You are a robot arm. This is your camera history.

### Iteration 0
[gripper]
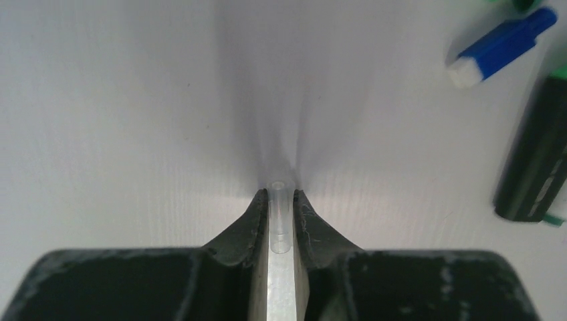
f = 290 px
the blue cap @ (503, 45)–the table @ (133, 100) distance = 16 cm
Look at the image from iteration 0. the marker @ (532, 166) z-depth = 14 cm

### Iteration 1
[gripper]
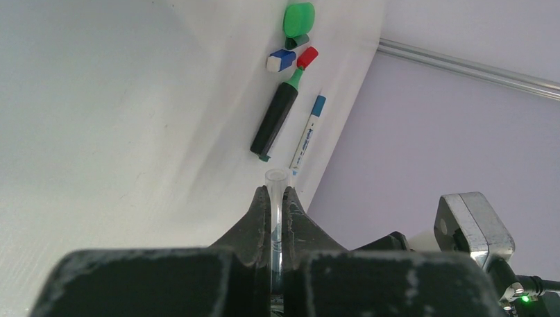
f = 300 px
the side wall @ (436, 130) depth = 76 cm
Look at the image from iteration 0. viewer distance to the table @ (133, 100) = 13 cm

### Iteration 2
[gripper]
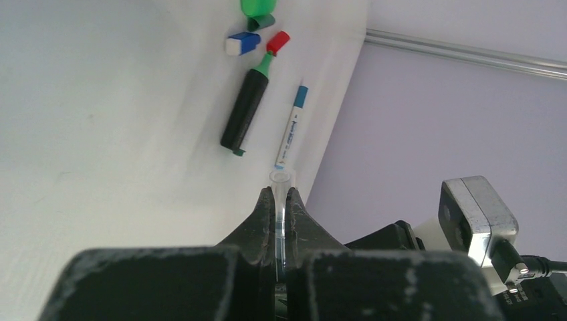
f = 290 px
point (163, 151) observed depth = 19 cm
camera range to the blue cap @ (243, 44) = 22 cm
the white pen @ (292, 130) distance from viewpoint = 40 cm
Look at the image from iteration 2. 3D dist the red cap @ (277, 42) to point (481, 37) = 64 cm

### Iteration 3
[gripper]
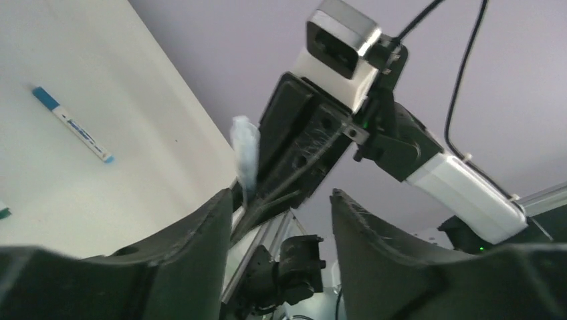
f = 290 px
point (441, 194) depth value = 33 cm
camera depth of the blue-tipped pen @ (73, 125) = 37 cm
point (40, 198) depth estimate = 30 cm
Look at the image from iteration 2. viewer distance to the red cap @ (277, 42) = 28 cm
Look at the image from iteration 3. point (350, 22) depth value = 17 cm
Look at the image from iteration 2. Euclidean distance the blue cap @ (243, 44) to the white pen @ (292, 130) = 19 cm
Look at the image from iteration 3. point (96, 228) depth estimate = 34 cm
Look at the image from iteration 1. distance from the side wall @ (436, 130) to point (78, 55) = 81 cm
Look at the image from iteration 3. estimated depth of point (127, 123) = 46 cm
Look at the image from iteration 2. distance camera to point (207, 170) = 25 cm
